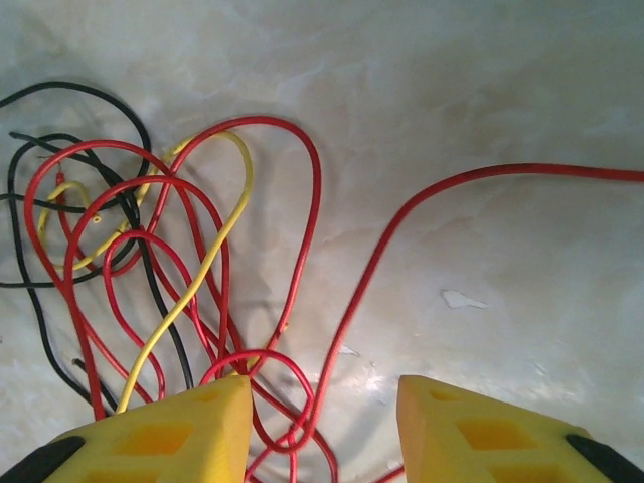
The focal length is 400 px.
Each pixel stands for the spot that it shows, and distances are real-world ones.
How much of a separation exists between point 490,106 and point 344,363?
11.4cm

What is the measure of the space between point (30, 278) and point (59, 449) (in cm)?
21.9

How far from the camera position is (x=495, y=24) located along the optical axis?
129 millimetres

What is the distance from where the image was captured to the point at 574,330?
135mm

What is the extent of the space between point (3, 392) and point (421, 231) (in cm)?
29.1

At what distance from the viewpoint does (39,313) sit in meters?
0.231

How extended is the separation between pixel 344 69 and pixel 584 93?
0.264ft

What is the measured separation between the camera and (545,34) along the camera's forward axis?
4.91 inches

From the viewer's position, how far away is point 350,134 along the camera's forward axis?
15.2 cm

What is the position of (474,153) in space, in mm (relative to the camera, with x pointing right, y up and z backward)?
(53, 32, -137)

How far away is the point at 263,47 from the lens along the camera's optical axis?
6.26 inches

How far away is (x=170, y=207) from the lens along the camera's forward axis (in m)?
0.187

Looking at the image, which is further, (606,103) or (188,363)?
(188,363)

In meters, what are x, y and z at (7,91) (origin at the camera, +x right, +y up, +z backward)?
(-0.172, 0.085, -0.215)

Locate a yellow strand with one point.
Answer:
(206, 262)

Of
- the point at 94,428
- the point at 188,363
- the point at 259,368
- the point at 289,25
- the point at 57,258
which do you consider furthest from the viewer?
the point at 57,258

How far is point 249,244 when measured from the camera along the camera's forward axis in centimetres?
17.5

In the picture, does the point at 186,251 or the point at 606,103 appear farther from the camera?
the point at 186,251
